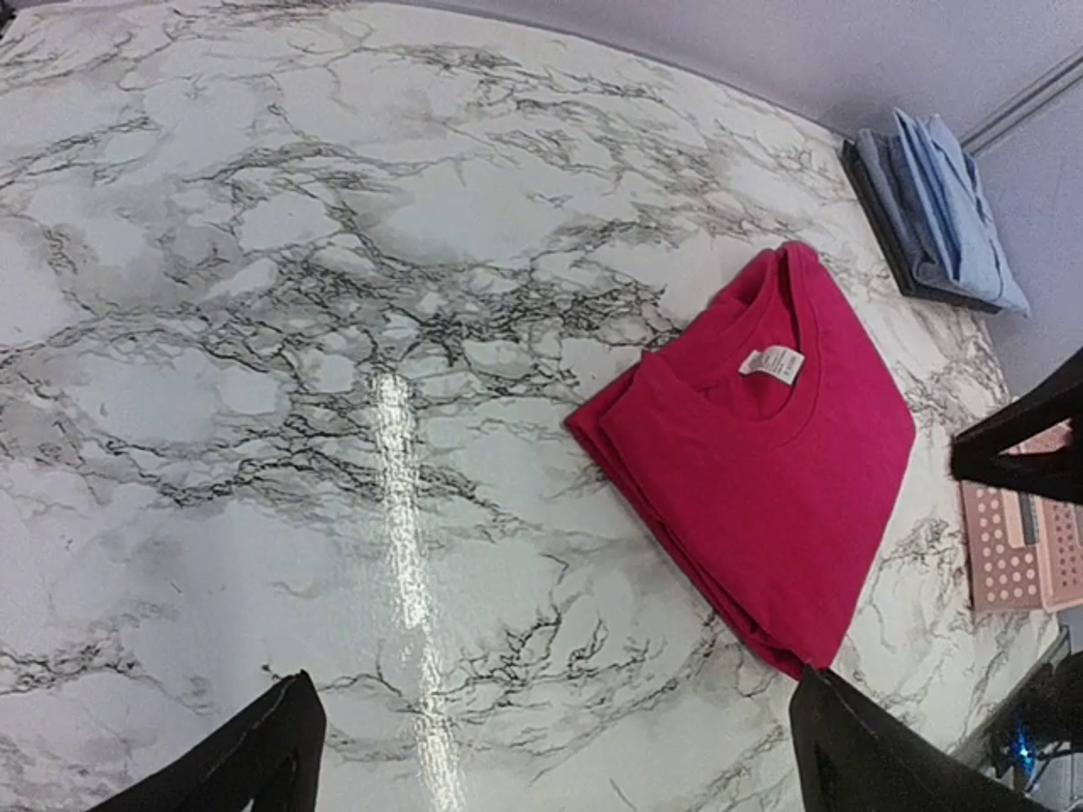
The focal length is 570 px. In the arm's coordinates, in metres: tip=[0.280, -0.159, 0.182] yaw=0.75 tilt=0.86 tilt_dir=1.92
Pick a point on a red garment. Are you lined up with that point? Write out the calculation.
Red garment: at (765, 481)
Where the gripper would land if it went straight down: (405, 650)
Gap right in the picture ≈ 0.208 m
Gap up in the picture ≈ 0.091 m
Picture right, in the arm's axes = (cos(yaw), sin(yaw)) = (cos(0.75), sin(0.75)) = (0.732, 0.682)
Picture up, in the arm's axes = (-sin(yaw), cos(yaw)) = (-0.682, 0.732)
Move = gap right * picture right + gap up * picture up = 0.208 * (0.732, 0.682) + 0.091 * (-0.682, 0.732) = (0.090, 0.208) m
New position = tip + move = (0.280, -0.159) + (0.090, 0.208) = (0.370, 0.049) m
Distance to move = sqrt(0.090^2 + 0.208^2) = 0.227 m
Lined up (within 0.02 m)? 0.227 >= 0.02, so no
